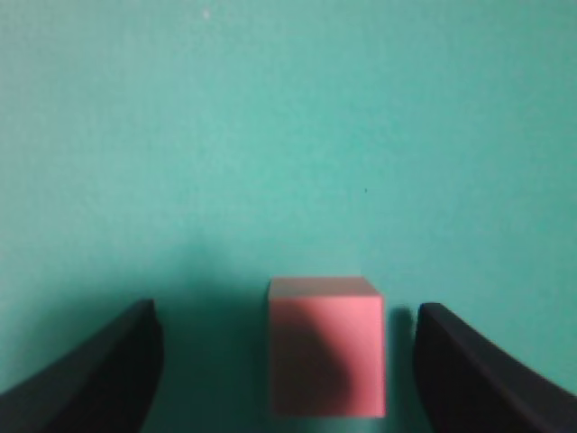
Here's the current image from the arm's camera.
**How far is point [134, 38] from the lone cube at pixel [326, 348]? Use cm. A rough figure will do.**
I get 11 cm.

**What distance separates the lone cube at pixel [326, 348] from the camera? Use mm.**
Close to 113 mm.

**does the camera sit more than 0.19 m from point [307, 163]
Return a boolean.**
false

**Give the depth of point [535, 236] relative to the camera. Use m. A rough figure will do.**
It's roughly 0.14 m from the lens.

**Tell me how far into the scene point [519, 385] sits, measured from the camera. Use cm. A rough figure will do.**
About 8 cm from the camera.

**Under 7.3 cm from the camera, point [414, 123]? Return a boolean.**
false

